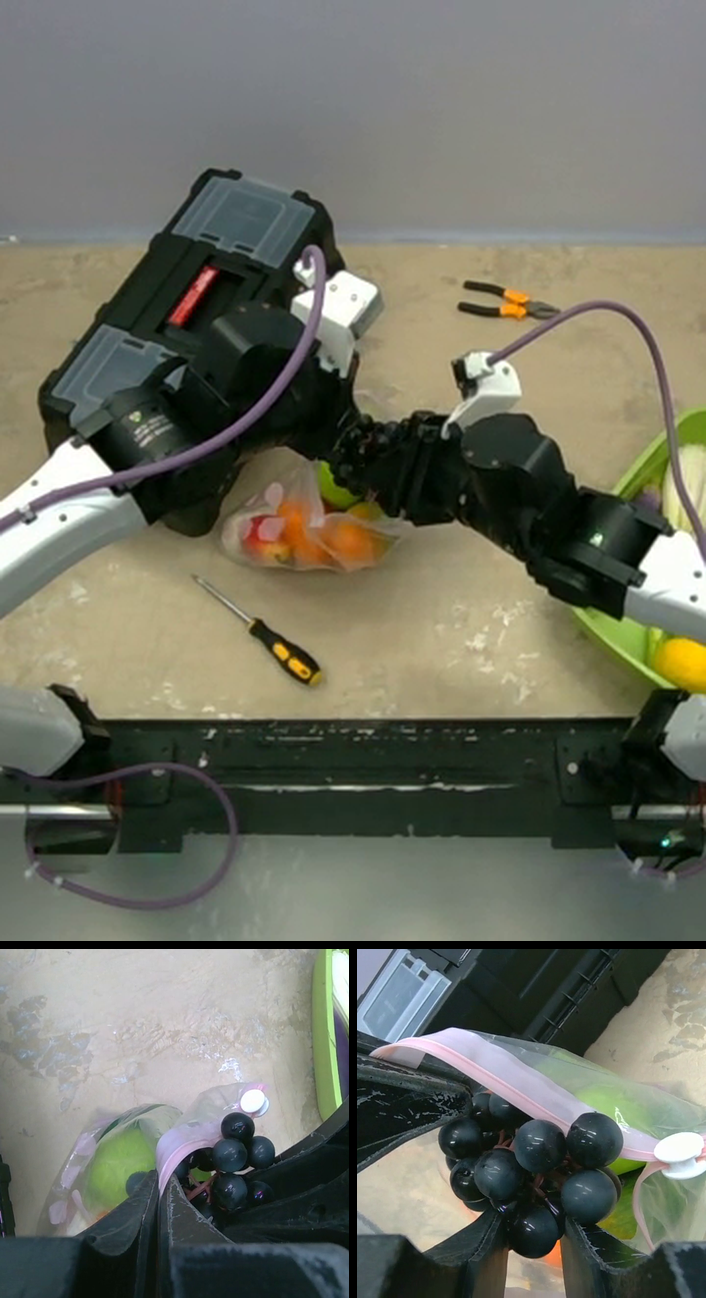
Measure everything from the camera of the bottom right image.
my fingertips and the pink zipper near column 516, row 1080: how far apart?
Roughly 6.4 cm.
